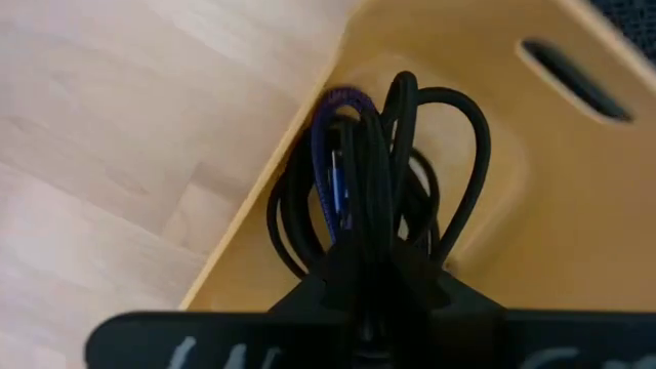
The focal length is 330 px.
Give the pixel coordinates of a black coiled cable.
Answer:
(416, 144)

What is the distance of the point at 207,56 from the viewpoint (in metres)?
0.14

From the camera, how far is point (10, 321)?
6.74 inches

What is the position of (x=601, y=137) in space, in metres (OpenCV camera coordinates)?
(0.096, -0.017, 0.115)

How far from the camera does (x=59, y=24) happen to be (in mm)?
130

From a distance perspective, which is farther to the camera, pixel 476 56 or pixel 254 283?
pixel 254 283

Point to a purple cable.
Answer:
(320, 154)

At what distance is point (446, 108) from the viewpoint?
5.99 inches

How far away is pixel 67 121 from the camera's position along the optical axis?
0.466ft

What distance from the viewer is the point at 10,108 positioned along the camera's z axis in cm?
13.9

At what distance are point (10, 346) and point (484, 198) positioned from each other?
0.26 metres

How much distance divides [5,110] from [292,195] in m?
0.13

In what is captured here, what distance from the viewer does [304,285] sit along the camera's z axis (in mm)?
68

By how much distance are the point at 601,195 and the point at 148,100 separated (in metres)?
0.19

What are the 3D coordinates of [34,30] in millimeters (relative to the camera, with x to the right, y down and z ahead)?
(-117, -62, 130)

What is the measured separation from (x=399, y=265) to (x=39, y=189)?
168 mm

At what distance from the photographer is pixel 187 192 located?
0.16 meters

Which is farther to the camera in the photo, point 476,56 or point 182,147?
point 182,147

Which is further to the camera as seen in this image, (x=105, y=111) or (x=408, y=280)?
(x=105, y=111)
